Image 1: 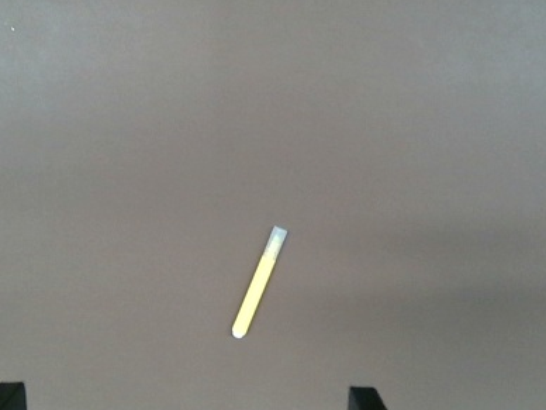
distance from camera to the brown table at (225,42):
22.1 inches
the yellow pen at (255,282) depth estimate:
24.0 inches
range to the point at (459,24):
22.7 inches
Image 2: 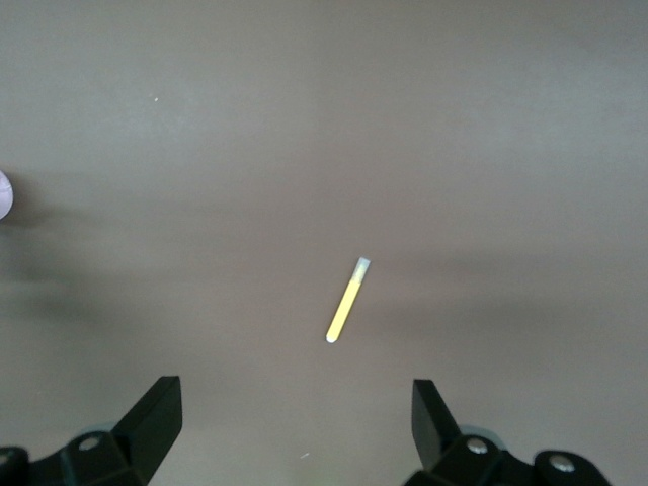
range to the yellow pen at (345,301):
22.4 inches
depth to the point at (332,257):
21.9 inches
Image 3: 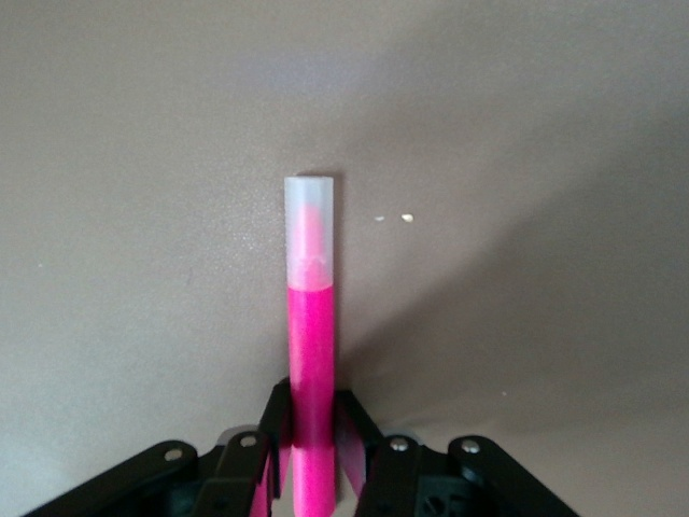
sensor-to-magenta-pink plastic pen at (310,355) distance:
5.5 inches
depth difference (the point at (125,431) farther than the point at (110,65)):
1.3 inches
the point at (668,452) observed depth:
5.4 inches
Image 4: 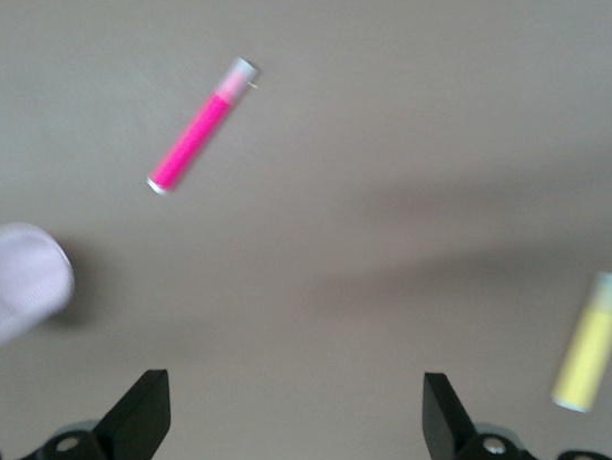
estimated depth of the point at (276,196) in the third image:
5.6 inches
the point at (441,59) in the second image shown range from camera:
20.0 inches
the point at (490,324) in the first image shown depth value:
25.2 inches
